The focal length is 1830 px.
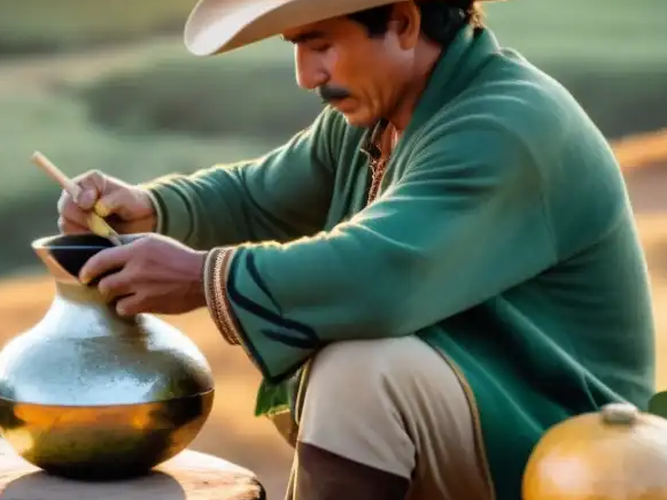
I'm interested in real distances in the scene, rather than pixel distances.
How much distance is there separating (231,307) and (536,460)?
50cm

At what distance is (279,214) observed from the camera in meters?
3.56

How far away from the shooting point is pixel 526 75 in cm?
298

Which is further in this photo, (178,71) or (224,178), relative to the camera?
(178,71)

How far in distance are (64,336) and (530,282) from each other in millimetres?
747

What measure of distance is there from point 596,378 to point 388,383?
0.44m

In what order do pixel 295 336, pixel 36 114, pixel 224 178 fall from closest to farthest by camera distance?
1. pixel 295 336
2. pixel 224 178
3. pixel 36 114

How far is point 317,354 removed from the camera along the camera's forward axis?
2.76 m

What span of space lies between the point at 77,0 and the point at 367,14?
569cm

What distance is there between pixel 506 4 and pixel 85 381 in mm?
6322

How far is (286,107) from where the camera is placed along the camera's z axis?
8.10 metres

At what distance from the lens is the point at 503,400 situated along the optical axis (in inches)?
110

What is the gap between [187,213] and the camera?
3.47m

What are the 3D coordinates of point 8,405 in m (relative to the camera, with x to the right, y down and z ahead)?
(-0.51, 0.24, 2.88)

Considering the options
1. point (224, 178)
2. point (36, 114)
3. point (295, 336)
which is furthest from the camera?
point (36, 114)

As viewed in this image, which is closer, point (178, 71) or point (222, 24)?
point (222, 24)

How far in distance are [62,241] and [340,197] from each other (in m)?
0.62

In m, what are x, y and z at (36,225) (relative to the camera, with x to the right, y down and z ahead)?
(-1.27, -0.10, 7.80)

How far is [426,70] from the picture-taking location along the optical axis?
3.06 meters

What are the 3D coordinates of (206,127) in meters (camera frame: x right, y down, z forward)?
(-0.57, -0.55, 8.23)

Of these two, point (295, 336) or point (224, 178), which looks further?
point (224, 178)

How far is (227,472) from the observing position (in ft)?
9.76

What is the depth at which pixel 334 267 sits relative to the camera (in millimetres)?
2712
